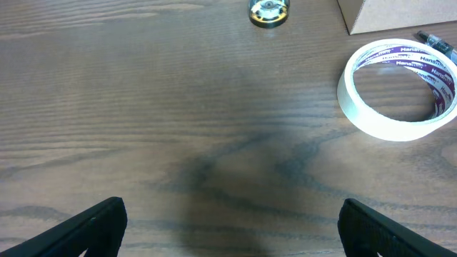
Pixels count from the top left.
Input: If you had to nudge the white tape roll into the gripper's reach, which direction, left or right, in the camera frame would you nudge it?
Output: left
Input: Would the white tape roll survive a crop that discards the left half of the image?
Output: yes
